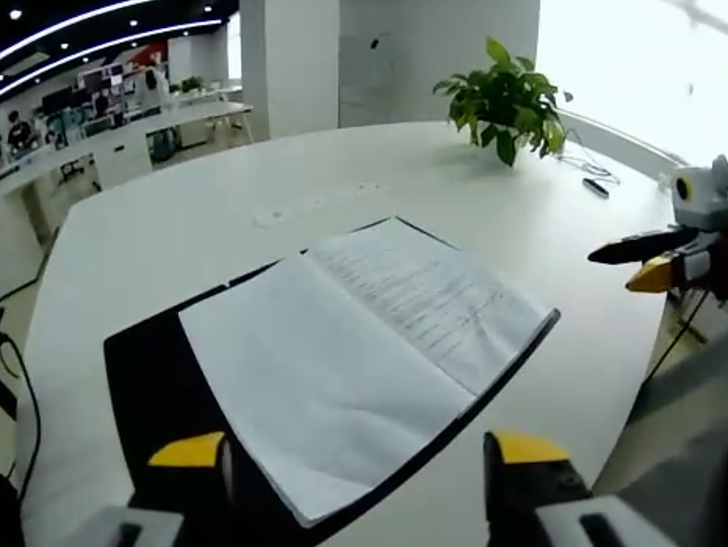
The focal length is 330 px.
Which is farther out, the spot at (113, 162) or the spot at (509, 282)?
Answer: the spot at (113, 162)
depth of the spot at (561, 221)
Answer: around 61.1 centimeters
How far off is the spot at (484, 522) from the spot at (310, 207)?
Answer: around 55.0 centimeters
